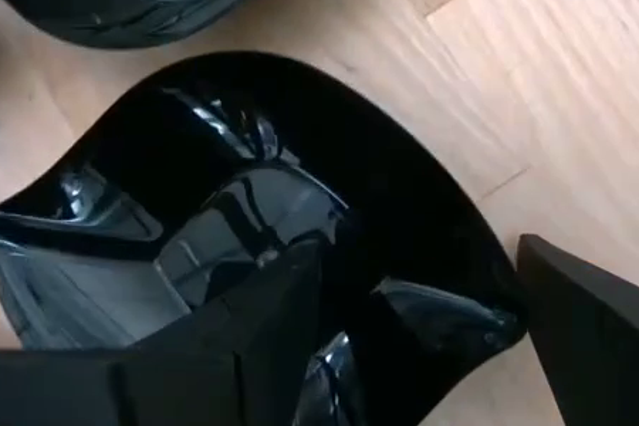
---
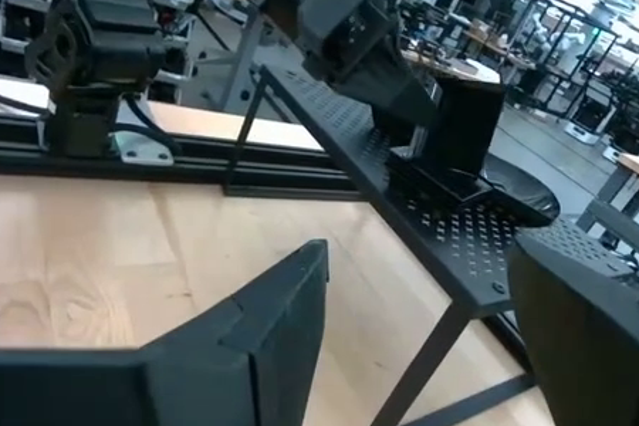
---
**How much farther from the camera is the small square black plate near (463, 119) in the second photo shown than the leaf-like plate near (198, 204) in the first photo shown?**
8.4 inches

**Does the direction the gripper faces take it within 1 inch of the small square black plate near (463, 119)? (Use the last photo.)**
no

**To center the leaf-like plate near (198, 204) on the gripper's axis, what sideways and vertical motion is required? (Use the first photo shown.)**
1.9 inches to the left, 0.6 inches up

